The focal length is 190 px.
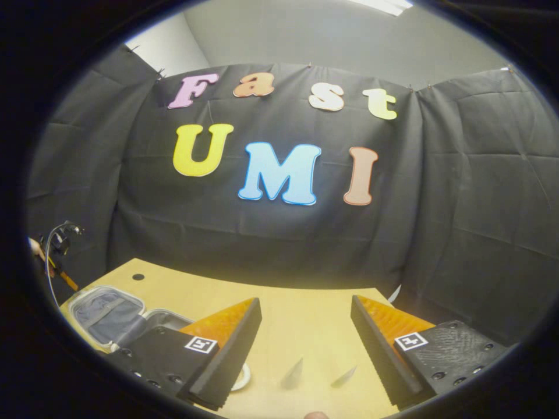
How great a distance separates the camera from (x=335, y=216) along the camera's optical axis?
0.807m

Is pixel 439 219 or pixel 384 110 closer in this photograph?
pixel 439 219

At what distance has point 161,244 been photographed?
83.6 cm

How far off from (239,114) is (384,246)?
104.5cm

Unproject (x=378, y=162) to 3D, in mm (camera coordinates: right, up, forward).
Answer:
(470, 265, 786)

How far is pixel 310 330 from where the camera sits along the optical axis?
1.460 ft

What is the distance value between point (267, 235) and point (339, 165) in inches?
19.00

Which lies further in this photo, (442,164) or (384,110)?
(384,110)

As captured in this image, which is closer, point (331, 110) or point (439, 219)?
point (439, 219)

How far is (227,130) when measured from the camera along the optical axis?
2.667 feet

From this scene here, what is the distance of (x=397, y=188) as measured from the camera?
0.768m

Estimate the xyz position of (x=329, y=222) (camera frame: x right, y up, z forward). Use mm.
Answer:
(224, -67, 809)

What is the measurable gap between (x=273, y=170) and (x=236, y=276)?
58.9 centimetres

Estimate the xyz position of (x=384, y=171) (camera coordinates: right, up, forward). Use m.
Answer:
(0.506, 0.218, 0.788)

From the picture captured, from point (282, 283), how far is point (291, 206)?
41.4 cm

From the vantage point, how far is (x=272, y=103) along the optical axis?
31.54 inches

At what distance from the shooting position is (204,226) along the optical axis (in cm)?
83.0

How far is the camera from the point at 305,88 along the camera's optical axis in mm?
790

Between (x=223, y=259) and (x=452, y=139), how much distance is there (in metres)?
1.320

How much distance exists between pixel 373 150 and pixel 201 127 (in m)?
0.873

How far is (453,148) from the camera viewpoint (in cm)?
54.4
